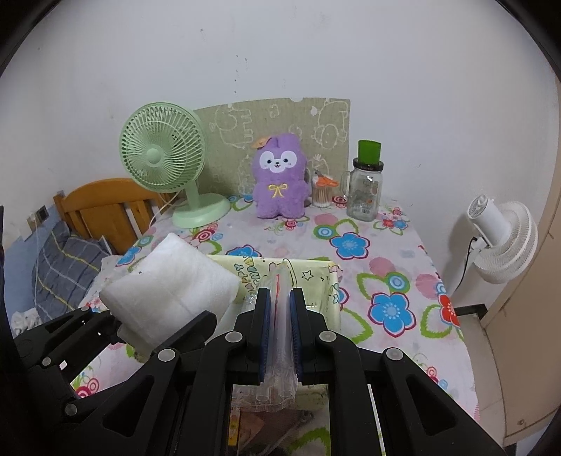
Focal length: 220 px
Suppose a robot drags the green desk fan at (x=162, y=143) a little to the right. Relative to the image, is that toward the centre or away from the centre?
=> Toward the centre
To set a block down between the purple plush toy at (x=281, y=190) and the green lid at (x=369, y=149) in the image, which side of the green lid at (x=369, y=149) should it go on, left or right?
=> Left
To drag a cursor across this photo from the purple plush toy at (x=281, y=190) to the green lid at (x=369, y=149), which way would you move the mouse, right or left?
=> Right
